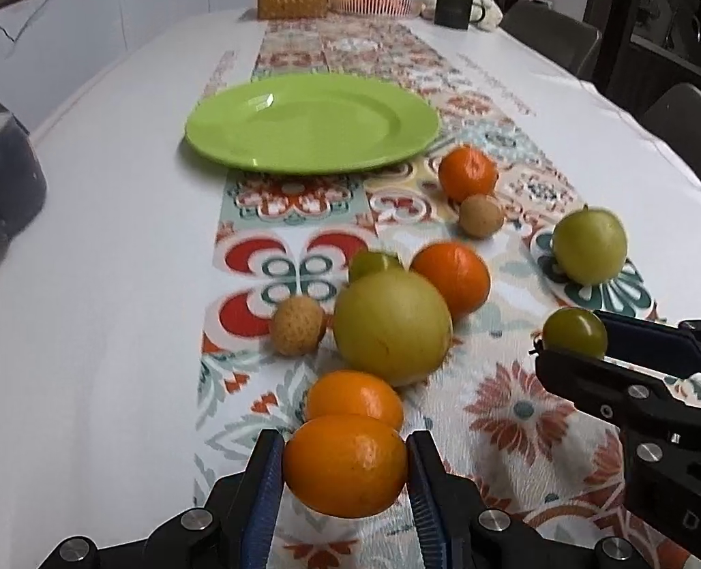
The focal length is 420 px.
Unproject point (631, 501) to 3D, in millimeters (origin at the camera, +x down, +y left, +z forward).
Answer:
(50, -70, 75)

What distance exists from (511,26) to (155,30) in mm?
1607

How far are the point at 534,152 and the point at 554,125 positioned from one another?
11.5 centimetres

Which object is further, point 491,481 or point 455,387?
point 455,387

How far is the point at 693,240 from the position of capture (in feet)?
1.00

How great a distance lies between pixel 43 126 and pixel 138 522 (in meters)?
0.54

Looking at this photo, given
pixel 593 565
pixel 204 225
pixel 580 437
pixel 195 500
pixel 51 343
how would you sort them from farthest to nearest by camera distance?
pixel 204 225
pixel 51 343
pixel 580 437
pixel 195 500
pixel 593 565

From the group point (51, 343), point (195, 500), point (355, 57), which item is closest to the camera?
point (195, 500)

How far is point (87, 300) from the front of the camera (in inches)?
8.36

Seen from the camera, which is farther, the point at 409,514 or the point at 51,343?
the point at 51,343

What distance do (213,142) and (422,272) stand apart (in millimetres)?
214

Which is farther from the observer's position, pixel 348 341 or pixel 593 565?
pixel 348 341

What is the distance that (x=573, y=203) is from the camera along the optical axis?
1.023 feet

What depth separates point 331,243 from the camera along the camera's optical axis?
0.25 metres

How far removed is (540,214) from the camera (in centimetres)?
29.3

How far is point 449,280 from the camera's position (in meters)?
0.19

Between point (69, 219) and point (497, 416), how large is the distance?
1.045 feet

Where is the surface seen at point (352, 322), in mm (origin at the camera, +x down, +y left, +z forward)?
(15, -1, 163)

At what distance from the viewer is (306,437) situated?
0.346ft

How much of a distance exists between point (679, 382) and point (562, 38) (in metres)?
0.88

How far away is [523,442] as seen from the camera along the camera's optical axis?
6.56 inches

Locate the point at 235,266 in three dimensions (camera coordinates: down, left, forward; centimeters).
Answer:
(-1.1, 6.5, 23.4)

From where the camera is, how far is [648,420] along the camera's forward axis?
0.303 ft
